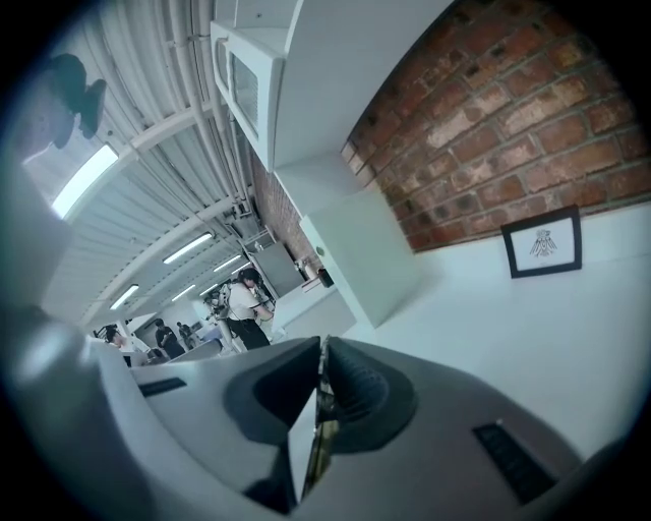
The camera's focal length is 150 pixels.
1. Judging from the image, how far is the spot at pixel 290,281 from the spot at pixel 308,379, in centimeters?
approximately 240.0 cm
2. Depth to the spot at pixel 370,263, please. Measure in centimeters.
approximately 36.7 cm
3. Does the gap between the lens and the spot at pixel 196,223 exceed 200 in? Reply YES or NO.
NO
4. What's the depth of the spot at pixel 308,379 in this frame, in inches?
approximately 3.5 in
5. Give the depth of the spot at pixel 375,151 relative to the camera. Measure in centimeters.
approximately 42.1 cm
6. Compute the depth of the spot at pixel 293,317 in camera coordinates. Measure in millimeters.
approximately 908 mm
